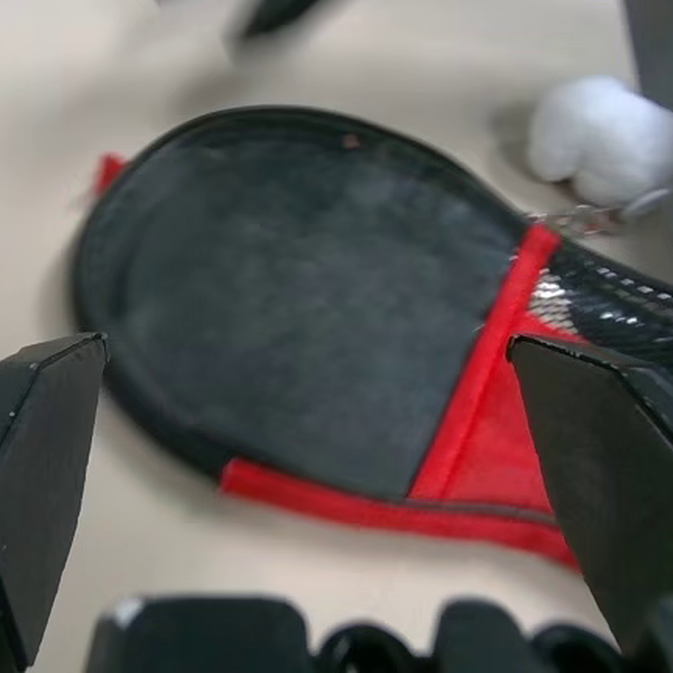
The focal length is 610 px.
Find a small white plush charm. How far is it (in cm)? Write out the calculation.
Position in the image: (605, 136)
Opposite edges: (537, 107), (671, 177)
Apparent span = sqrt((671 - 537)^2 + (177 - 107)^2) = 151 px
True span: about 7.0 cm
Distance = focal length * true span / apparent span = 610 * 7.0 / 151 = 28.3 cm
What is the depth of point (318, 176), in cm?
27.7
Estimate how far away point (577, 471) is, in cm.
8.3
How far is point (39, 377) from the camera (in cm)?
7.5
